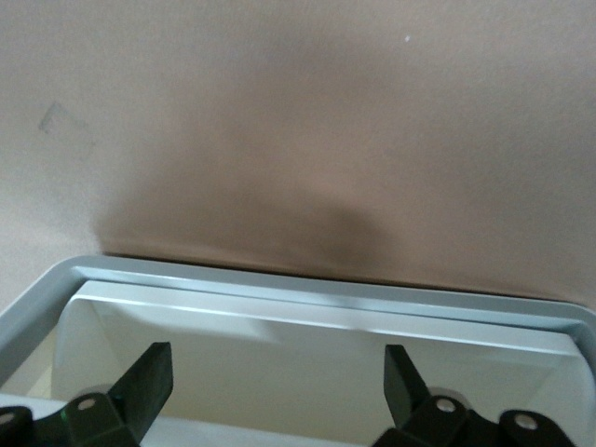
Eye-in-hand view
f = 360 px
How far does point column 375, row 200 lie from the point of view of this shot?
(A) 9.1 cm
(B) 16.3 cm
B
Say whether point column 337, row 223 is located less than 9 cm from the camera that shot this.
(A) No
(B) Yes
A
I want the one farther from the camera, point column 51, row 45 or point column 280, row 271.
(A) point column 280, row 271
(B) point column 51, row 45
A
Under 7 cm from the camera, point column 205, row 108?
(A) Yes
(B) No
B
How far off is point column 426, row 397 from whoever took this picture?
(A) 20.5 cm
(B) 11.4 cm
B
